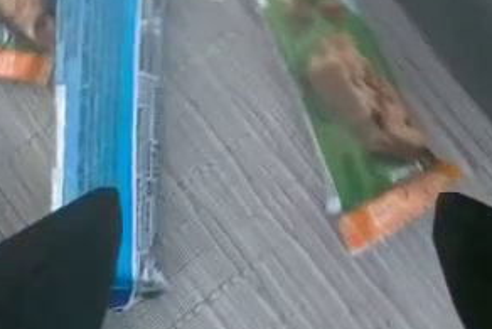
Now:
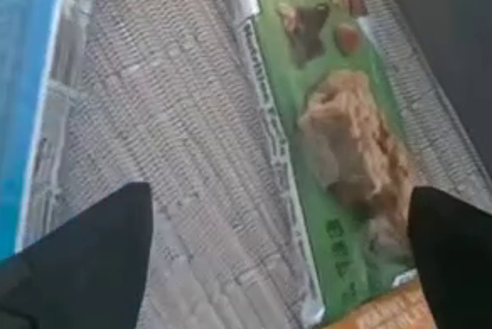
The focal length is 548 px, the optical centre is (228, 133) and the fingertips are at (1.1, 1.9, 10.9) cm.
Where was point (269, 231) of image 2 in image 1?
[302, 154]
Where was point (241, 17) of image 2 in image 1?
[260, 11]
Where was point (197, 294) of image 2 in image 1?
[257, 203]
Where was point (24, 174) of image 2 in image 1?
[131, 132]
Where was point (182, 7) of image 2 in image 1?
[223, 11]
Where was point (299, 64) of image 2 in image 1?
[299, 36]
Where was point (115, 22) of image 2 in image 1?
[179, 29]
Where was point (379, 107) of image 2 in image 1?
[364, 55]
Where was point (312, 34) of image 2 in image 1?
[305, 13]
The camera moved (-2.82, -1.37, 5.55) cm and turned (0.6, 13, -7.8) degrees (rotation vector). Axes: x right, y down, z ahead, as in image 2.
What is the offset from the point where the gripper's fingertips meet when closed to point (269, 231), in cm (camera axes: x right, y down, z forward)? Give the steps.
Match in image 1: (302, 154)
Lens distortion: small
Without the rotation = (302, 154) rotated by (-0.6, -13, 7.8) degrees = (174, 161)
Disparity in x = 174 - 269 = -95 px
Pixels from centre = 174 - 228 = -54 px
Depth = (focal length * move right - pixels from centre * move ahead) / disparity = (548 * (-2.82) - (-54) * 5.55) / (-95) = (-1545.36 - (-299.7)) / (-95) = -1245.66 / (-95) = 13.1 cm
Right of the camera = (x - centre x) * depth / focal length = (269 - 228) * 13.1 / 548 = 1.0 cm
Down from the camera = (y - centre y) * depth / focal length = (231 - 133) * 13.1 / 548 = 2.3 cm
Offset = (right, down, depth) - fingertips = (1.0, 2.3, 13.1) - (1.1, 1.9, 10.9) = (-0.1, 0.4, 2.2) cm
Between the fingers? no
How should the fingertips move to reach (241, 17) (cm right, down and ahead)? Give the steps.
Match in image 1: (260, 11)
Lens distortion: small
Without the rotation = (260, 11) rotated by (-0.6, -13, 7.8) degrees = (151, 13)
Disparity in x = 151 - 241 = -90 px
Pixels from centre = 151 - 228 = -77 px
Depth = (focal length * move right - pixels from centre * move ahead) / disparity = (548 * (-2.82) - (-77) * 5.55) / (-90) = (-1545.36 - (-427.35)) / (-90) = -1118.01 / (-90) = 12.4 cm
Right of the camera = (x - centre x) * depth / focal length = (241 - 228) * 12.4 / 548 = 0.3 cm
Down from the camera = (y - centre y) * depth / focal length = (17 - 133) * 12.4 / 548 = -2.6 cm
Offset = (right, down, depth) - fingertips = (0.3, -2.6, 12.4) - (1.1, 1.9, 10.9) = (-0.8, -4.5, 1.5) cm
Between the fingers? no
